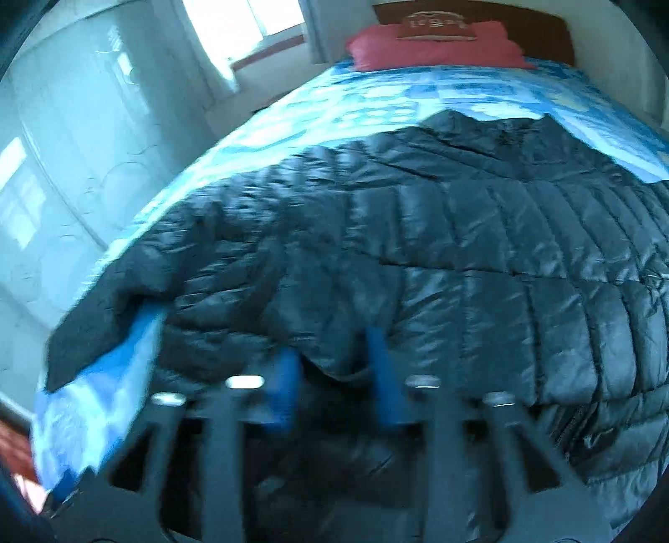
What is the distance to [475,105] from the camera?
1.100 feet

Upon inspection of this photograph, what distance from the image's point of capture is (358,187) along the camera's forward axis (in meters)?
0.210

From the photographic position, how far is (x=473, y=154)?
202 millimetres

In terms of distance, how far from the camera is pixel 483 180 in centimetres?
17.9

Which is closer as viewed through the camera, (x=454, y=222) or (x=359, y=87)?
(x=454, y=222)

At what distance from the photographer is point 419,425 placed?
60 millimetres

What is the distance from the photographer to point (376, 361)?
9.2 centimetres

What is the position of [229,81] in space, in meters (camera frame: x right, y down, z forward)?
(-0.727, -1.295, 1.307)

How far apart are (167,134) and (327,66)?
4.002 ft

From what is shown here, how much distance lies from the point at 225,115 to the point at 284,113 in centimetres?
148.8

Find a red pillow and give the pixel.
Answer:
(435, 45)

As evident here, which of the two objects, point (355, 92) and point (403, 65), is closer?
point (355, 92)

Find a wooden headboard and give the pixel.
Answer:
(540, 35)

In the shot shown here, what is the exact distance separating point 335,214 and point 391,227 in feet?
0.149

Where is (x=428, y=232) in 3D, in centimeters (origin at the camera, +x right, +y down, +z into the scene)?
(6.1, -2.6, 16.2)

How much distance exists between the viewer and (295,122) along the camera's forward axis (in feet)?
1.540

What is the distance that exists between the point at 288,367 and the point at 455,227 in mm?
135

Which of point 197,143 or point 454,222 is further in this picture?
point 197,143

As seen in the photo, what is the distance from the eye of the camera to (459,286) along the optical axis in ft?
0.442
